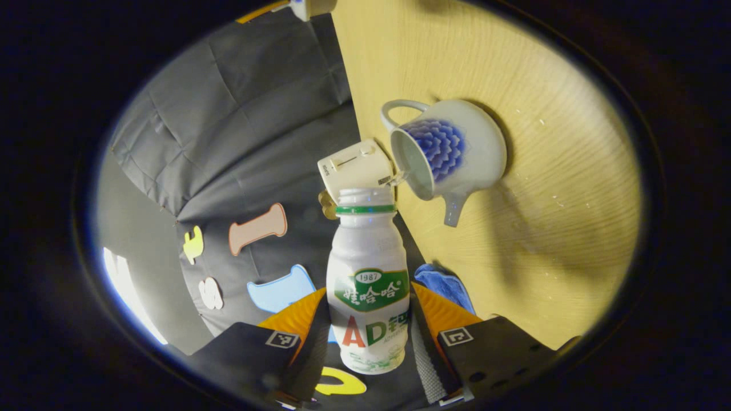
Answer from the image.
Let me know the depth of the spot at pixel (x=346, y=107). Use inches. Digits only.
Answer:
23.2
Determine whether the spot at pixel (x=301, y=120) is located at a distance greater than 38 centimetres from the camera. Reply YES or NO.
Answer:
YES
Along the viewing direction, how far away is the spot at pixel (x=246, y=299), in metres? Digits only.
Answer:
0.507
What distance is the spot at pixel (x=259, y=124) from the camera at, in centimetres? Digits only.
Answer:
51.9
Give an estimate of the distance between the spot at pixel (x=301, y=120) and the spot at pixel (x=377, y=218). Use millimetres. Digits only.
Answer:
643
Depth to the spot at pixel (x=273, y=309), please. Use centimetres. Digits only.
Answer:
48.5
